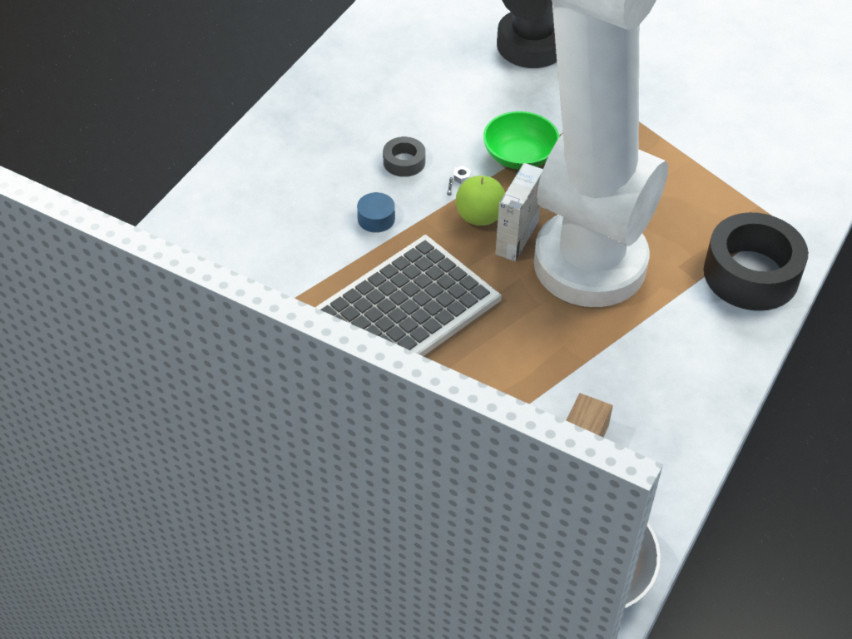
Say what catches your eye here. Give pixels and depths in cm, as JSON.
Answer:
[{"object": "bowl", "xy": [520, 139], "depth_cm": 174.0}]

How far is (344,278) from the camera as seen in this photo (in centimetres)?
158.9

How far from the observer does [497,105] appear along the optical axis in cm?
178.9

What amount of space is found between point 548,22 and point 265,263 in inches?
20.79

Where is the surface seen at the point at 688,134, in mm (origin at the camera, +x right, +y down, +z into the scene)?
(343, -242, 1757)

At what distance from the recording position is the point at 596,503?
785 millimetres

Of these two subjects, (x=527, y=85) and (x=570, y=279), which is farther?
(x=527, y=85)

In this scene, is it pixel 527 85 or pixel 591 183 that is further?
pixel 527 85

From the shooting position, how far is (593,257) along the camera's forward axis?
1535mm

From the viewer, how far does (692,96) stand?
1.805 m

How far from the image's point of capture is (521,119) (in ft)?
5.703

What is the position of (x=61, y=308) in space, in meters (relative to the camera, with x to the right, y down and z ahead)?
(-0.261, -0.008, 0.962)

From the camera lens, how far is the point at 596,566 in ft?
2.734

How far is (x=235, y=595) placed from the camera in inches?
46.34

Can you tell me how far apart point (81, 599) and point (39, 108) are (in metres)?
1.524

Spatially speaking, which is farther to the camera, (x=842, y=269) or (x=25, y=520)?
(x=842, y=269)

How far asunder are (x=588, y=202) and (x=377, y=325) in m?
0.275

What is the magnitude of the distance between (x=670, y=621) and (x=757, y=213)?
2.265ft
